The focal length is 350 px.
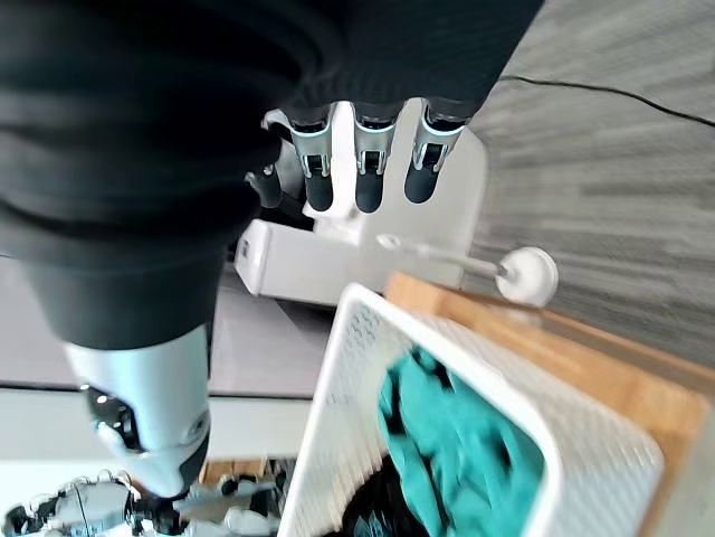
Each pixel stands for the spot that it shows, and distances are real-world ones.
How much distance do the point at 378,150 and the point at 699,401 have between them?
0.30 metres

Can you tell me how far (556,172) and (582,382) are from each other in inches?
27.31

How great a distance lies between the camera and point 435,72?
0.227 feet

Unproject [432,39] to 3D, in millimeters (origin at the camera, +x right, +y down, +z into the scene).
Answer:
(16, -42, 61)

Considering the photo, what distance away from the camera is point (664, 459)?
0.25 metres

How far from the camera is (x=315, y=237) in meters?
0.83

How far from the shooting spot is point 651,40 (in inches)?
26.89

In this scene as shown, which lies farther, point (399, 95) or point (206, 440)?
point (206, 440)

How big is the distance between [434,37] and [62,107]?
5.6cm

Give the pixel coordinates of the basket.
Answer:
(537, 425)

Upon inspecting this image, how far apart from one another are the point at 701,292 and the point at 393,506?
1.947ft

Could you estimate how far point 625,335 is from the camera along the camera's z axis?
65.3cm

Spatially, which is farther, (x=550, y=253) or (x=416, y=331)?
(x=550, y=253)

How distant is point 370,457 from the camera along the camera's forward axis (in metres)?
0.50

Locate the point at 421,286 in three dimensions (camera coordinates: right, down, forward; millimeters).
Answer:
(120, 4, 519)

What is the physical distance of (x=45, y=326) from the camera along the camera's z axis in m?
0.54

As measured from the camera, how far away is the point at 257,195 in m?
0.07

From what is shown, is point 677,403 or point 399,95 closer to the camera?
point 399,95
